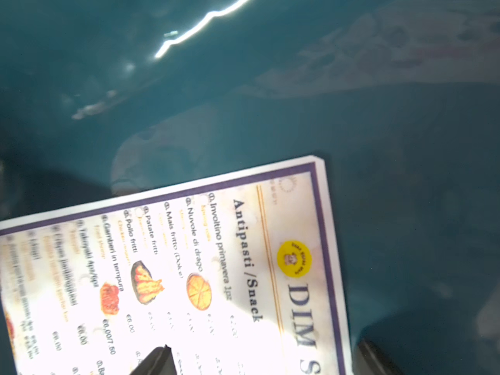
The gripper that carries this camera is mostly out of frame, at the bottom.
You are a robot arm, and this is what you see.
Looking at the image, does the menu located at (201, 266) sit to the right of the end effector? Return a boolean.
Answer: false
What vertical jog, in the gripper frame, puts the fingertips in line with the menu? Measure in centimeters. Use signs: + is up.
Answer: +2
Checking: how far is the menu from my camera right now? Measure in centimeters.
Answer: 11
